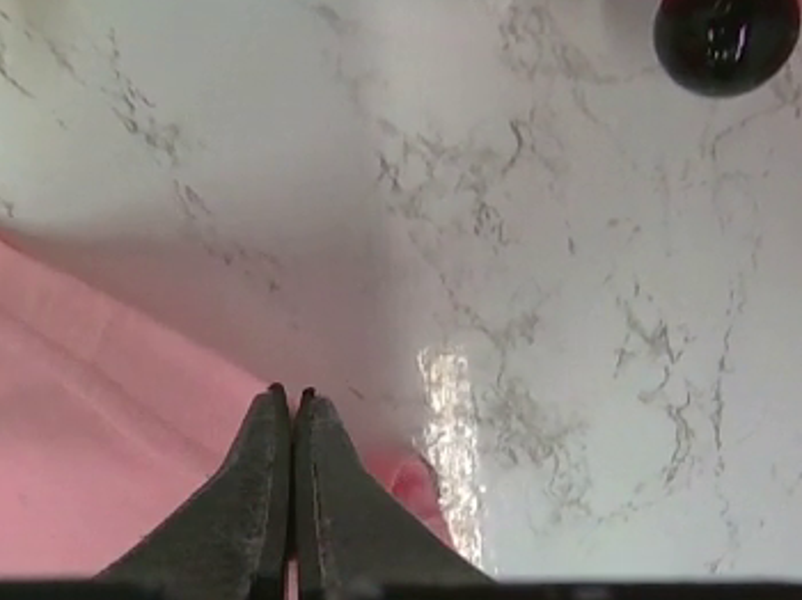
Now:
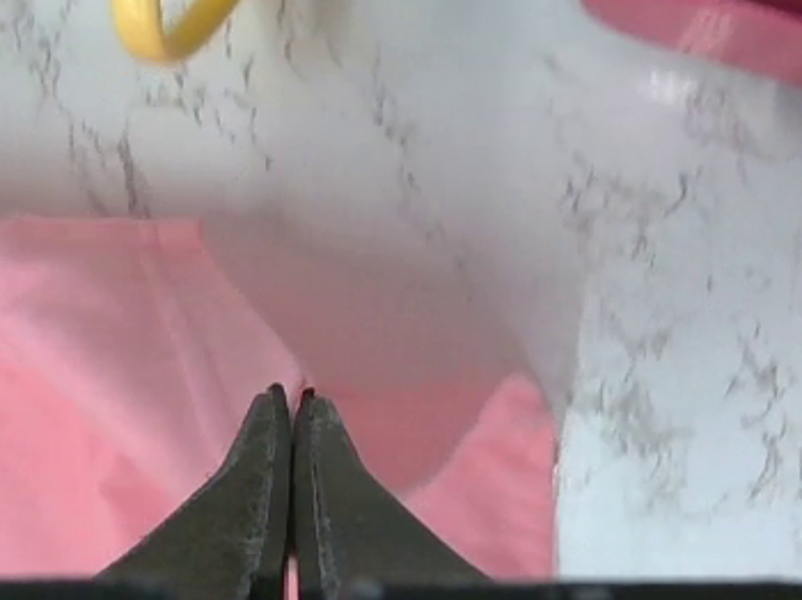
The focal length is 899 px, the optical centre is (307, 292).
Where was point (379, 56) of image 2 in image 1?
[115, 46]
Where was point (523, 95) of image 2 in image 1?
[303, 60]
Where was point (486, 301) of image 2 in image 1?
[315, 322]
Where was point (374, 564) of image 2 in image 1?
on the gripper
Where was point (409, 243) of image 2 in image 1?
[206, 273]
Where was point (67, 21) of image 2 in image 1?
out of view
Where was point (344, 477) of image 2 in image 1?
on the gripper
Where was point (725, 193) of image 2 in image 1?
[567, 133]
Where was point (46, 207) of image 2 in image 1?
out of view
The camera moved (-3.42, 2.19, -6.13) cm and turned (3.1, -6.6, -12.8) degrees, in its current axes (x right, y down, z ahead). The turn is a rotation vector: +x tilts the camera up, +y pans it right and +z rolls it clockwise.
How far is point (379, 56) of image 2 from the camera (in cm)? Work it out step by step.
Match in image 1: (115, 46)
Lens distortion: small
With the camera's turn undone = (115, 46) rotated by (-3.1, 6.6, 12.8) degrees = (274, 76)
Parallax in x = 274 - 379 = -105 px
Pixels from centre = 274 - 307 = -33 px
Depth = (focal length * move right - pixels from centre * move ahead) / parallax = (899 * (-3.42) - (-33) * (-6.13)) / (-105) = (-3074.58 - 202.29) / (-105) = -3276.87 / (-105) = 31.2 cm
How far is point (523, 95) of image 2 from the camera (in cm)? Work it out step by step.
Match in image 1: (303, 60)
Lens distortion: small
With the camera's turn undone = (303, 60) rotated by (-3.1, 6.6, 12.8) degrees = (452, 125)
Parallax in x = 452 - 523 = -71 px
Pixels from centre = 452 - 307 = 145 px
Depth = (focal length * move right - pixels from centre * move ahead) / parallax = (899 * (-3.42) - 145 * (-6.13)) / (-71) = (-3074.58 - (-888.85)) / (-71) = -2185.73 / (-71) = 30.8 cm
